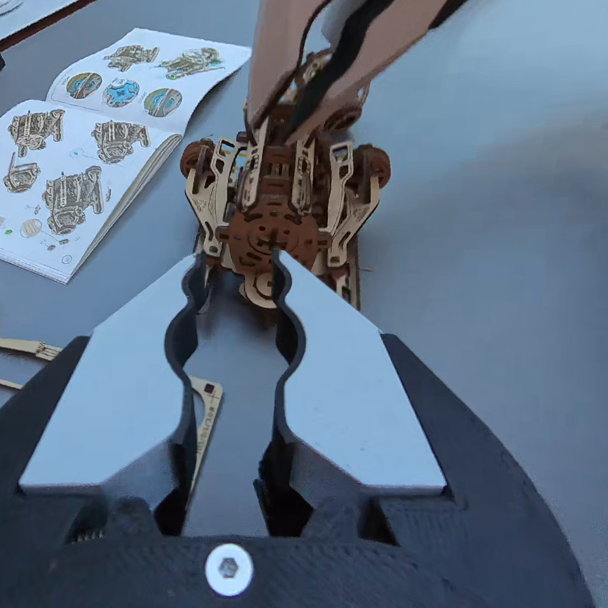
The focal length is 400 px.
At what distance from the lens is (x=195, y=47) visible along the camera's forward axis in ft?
1.237

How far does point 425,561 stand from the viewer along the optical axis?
5.9cm

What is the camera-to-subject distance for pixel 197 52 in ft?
1.220

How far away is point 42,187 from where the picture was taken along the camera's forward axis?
0.831 ft

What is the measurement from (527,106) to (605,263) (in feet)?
0.523

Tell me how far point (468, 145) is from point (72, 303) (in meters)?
0.304

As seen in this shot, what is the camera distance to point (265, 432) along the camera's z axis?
195 mm

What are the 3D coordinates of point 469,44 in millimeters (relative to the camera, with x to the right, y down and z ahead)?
(150, -250, 404)

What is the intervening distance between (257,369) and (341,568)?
161mm

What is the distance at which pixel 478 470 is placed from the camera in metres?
0.072

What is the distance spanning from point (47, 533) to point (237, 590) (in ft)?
0.093

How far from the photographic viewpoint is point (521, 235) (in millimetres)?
277

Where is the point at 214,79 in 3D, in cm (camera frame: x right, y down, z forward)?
(-8.2, -19.9, 33.3)

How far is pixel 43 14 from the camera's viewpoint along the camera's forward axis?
0.395m

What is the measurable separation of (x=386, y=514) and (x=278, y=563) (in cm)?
1.9

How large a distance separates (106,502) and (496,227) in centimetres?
27.8

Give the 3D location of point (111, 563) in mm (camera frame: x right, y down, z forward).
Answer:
(-25, 33, 49)

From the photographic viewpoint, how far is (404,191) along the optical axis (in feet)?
0.955
